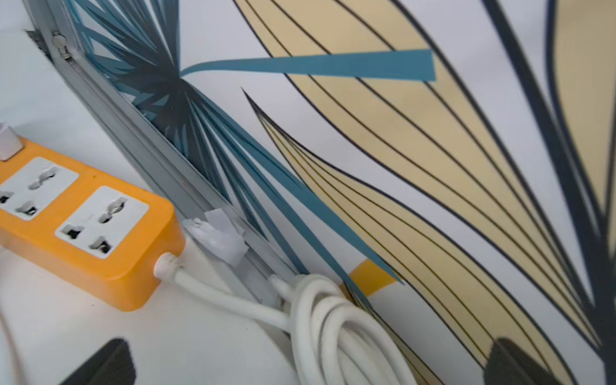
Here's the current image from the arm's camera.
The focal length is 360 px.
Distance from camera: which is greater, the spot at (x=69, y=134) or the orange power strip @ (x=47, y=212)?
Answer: That would be the spot at (x=69, y=134).
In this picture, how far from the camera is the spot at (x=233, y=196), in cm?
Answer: Roughly 30.0 cm from the viewpoint.
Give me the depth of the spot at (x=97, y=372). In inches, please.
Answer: I'd say 3.4 in.
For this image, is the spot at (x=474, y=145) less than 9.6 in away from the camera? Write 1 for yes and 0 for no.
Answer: 1
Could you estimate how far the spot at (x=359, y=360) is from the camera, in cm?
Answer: Close to 17.7 cm.
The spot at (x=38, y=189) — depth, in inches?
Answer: It's roughly 8.2 in from the lens.
